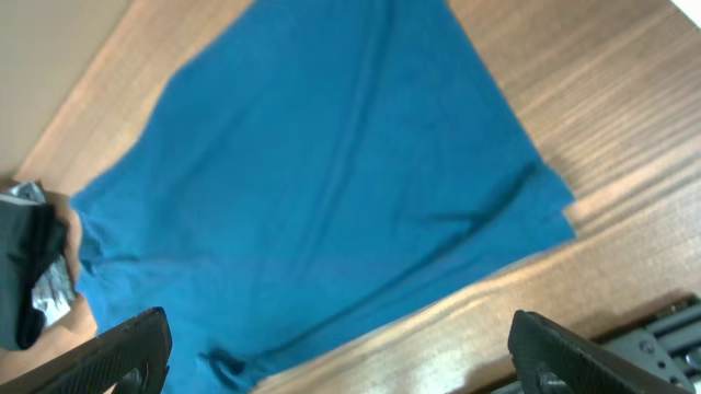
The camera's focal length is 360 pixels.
Tell me if the blue fabric at pixel (332, 184) is further right than the fingers. -> nope
How far is the blue fabric at pixel (332, 184) beyond where the jaws currently end, along the gripper axis in cm? Reply in plain English. -> Estimated 34.6 cm.
